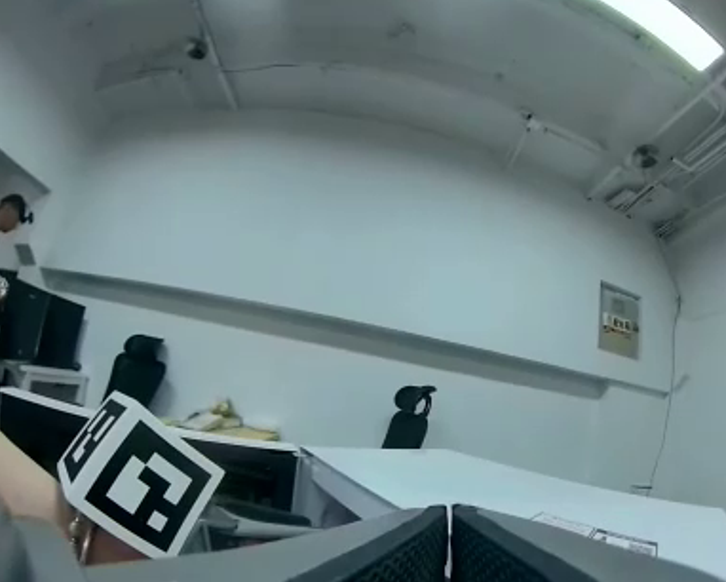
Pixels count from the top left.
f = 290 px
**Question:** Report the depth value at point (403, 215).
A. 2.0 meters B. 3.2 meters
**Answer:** A

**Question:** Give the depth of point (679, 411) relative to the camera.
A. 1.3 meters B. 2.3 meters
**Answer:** A

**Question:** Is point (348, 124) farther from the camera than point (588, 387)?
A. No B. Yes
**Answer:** B

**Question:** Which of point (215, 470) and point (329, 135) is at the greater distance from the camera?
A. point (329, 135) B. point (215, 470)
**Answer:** A

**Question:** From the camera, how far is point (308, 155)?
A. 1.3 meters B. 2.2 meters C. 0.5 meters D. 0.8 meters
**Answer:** B

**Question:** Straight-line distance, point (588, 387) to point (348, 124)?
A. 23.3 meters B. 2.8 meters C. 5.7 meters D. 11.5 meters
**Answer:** B

